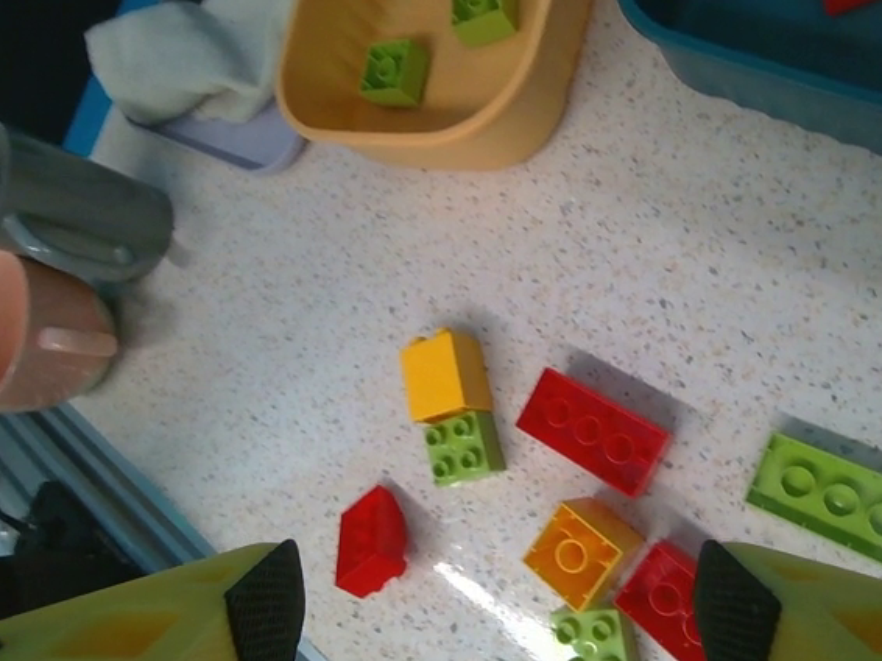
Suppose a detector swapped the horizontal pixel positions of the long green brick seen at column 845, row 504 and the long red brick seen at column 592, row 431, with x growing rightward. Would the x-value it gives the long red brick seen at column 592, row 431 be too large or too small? Too large
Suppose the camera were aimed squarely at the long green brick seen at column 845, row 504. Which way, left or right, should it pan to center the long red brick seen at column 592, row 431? Left
